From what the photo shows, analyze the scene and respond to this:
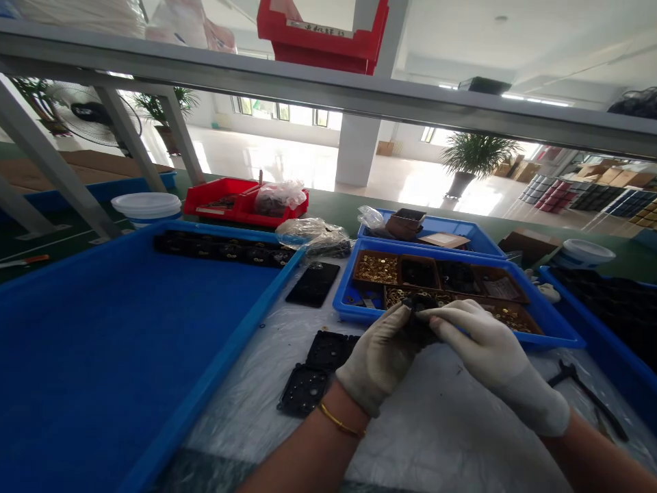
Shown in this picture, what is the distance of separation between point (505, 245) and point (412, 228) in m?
0.391

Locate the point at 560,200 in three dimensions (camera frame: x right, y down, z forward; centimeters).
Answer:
(512.3, -134.5, 396.0)

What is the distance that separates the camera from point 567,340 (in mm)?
309

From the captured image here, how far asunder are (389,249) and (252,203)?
0.478 m

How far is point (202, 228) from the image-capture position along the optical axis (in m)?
0.596

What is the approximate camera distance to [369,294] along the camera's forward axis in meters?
0.475

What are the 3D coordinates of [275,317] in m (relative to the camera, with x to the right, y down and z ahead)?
(-0.095, 0.173, 0.418)

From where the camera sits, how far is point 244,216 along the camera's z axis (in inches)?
27.43

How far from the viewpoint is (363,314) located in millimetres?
357

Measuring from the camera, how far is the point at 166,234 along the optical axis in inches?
23.44

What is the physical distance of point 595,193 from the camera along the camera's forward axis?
4407mm

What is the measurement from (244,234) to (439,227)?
65.0cm

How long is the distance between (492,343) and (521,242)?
2.342ft

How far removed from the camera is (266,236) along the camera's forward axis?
1.885ft

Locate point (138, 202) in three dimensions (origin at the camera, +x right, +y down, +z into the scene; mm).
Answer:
(-463, -145, 621)

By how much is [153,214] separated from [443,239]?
815 millimetres

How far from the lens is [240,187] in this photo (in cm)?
94.0
